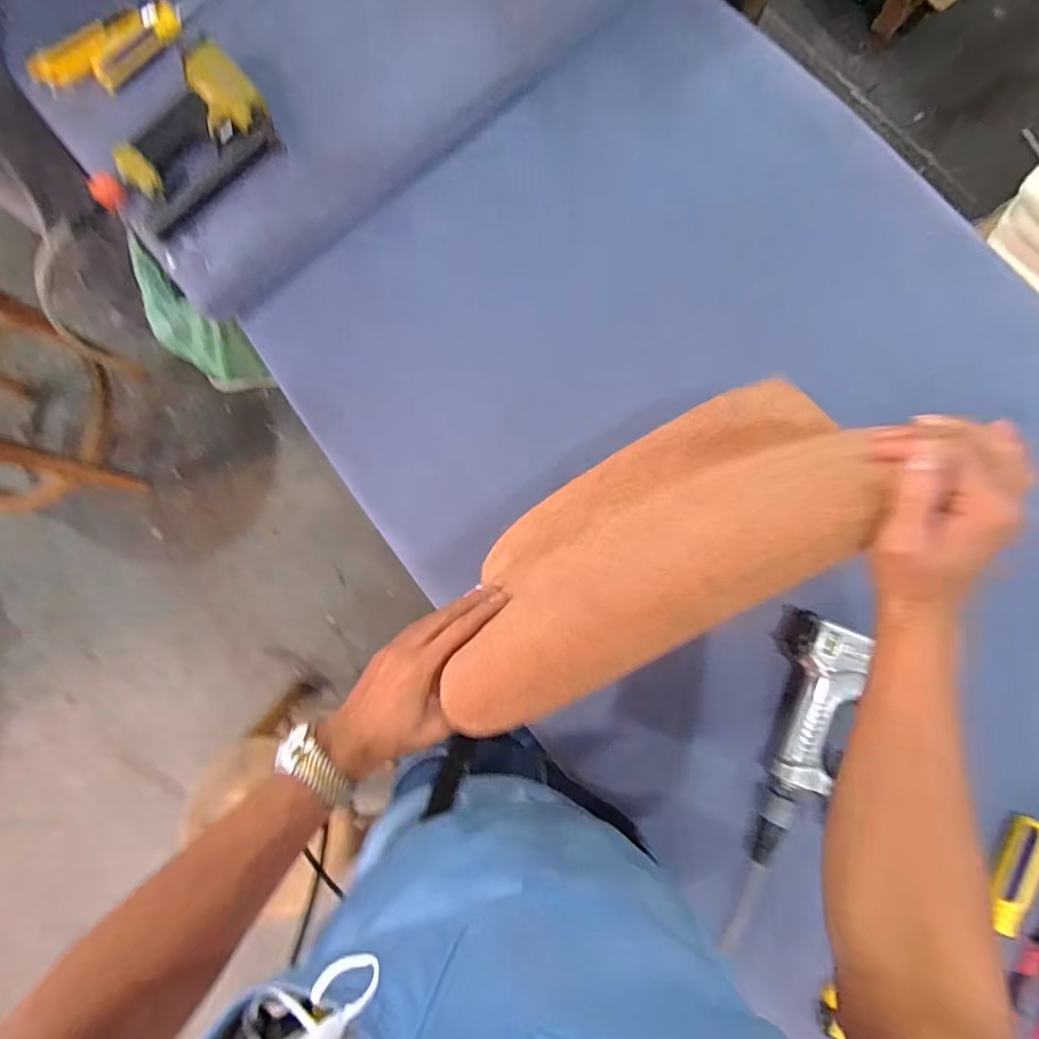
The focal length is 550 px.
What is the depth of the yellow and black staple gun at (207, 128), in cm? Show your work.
Opposite edges: (124, 212), (262, 97)
Real size ≈ 19.6 cm
Apparent size = √((262 − 124)² + (212 − 97)²) = 180 px
Depth = focal length × real size ÷ apparent size = 550 × 19.6 ÷ 180 = 59.9 cm
